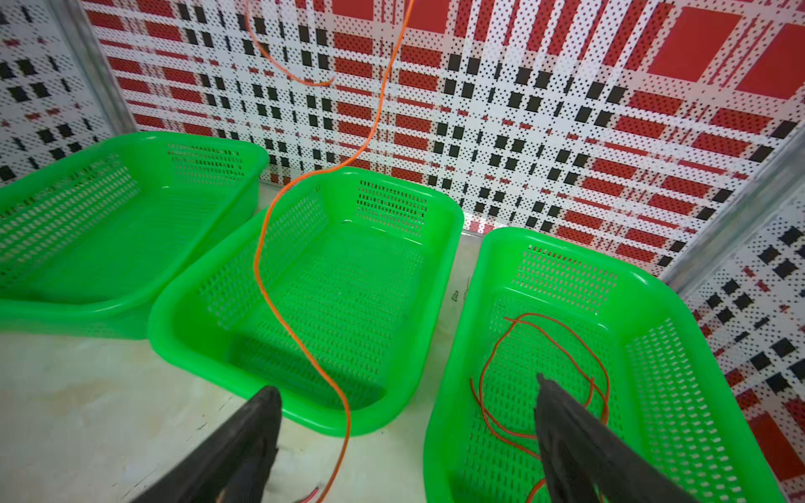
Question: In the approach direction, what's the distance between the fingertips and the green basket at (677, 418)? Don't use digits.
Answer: one hundred thirty-one millimetres

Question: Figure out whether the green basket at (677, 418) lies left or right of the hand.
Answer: right

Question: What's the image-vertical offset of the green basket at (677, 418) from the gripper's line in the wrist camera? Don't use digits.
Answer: down one hundred ninety-six millimetres

